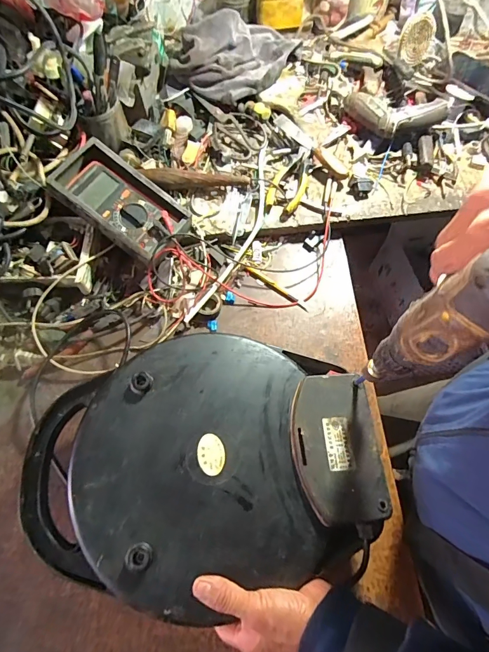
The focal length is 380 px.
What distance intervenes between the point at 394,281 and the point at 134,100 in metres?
1.041

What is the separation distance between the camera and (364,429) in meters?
0.447

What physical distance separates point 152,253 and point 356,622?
516 mm

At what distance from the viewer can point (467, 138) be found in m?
0.706

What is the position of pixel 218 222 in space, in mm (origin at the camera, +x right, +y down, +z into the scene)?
(-44, -177, 649)

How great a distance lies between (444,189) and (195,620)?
73.3 centimetres

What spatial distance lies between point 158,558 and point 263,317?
36.0 centimetres

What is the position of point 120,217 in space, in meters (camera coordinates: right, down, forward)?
(-0.196, -0.173, 0.601)

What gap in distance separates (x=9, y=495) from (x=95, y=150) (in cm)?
53.1

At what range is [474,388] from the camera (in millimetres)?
412

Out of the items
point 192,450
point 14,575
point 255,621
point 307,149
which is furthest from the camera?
point 307,149

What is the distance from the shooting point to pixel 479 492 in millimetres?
329

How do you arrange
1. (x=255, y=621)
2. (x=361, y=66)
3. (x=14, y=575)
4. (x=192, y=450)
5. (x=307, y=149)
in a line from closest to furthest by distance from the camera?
(x=255, y=621)
(x=192, y=450)
(x=14, y=575)
(x=307, y=149)
(x=361, y=66)

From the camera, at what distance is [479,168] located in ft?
2.266

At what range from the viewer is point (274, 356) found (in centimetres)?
49.3

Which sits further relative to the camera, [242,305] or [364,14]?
[364,14]

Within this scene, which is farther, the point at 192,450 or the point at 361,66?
the point at 361,66

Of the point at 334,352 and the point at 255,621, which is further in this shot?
the point at 334,352

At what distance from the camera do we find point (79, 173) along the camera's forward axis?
61.1 centimetres

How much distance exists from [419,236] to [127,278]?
1.193 meters

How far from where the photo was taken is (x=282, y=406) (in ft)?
1.516

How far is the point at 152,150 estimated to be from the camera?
70.8 centimetres

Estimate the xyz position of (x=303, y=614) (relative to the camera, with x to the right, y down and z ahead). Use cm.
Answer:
(5.6, 27.1, 35.7)
